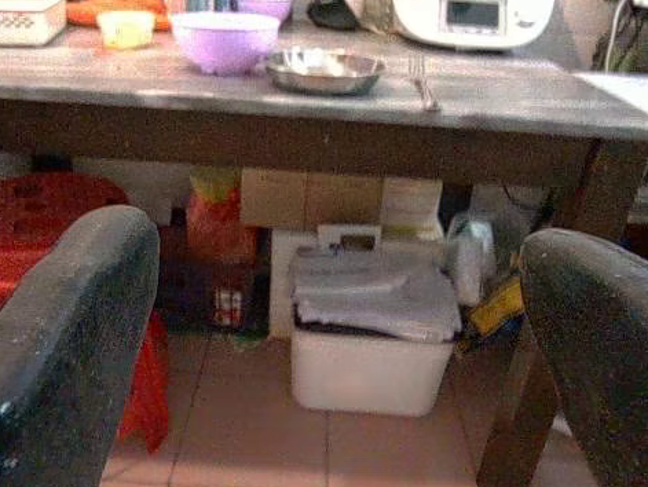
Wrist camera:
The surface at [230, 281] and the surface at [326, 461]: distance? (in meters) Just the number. 0.424
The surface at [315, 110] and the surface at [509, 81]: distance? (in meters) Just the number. 0.318
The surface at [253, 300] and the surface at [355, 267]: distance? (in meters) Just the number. 0.288
